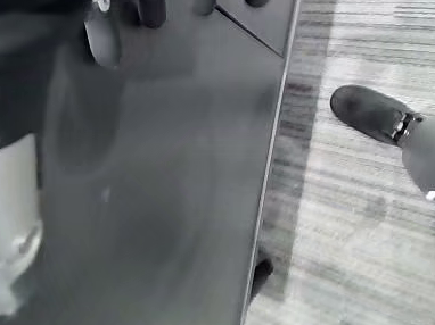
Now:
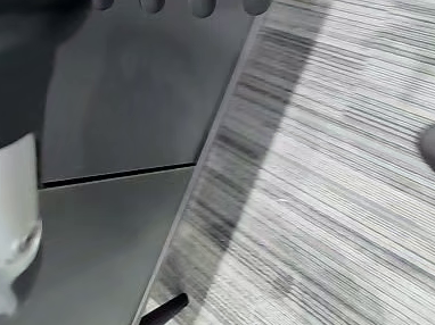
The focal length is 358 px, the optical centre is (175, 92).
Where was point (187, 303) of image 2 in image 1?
[271, 271]
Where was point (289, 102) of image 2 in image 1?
[329, 27]
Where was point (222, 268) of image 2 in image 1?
[302, 216]
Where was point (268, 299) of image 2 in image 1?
[363, 230]
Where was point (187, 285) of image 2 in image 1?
[267, 248]
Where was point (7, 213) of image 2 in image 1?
on the gripper
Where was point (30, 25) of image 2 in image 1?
on the gripper
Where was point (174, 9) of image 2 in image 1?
out of view
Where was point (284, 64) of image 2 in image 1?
out of view
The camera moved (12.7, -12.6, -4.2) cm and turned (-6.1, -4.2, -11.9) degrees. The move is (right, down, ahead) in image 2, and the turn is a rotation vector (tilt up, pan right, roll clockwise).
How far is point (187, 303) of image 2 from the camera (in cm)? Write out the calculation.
Match in image 1: (271, 271)
Lens distortion: small
Corrected for the turn = (271, 271) rotated by (6.1, 4.2, 11.9) degrees = (260, 246)
Parallax in x = 260 - 187 = 73 px
Pixels from centre = 260 - 175 = 85 px
Depth = (focal length · move right - pixels from centre · move ahead) / parallax = (358 · 12.7 - 85 · (-4.2)) / 73 = (4546.6 - (-357)) / 73 = 4903.6 / 73 = 67.2 cm
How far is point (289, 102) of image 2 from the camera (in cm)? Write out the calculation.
Match in image 1: (329, 27)
Lens distortion: small
Corrected for the turn = (329, 27) rotated by (6.1, 4.2, 11.9) degrees = (380, 22)
Parallax in x = 380 - 289 = 91 px
Pixels from centre = 380 - 175 = 205 px
Depth = (focal length · move right - pixels from centre · move ahead) / parallax = (358 · 12.7 - 205 · (-4.2)) / 91 = (4546.6 - (-861)) / 91 = 5407.6 / 91 = 59.4 cm
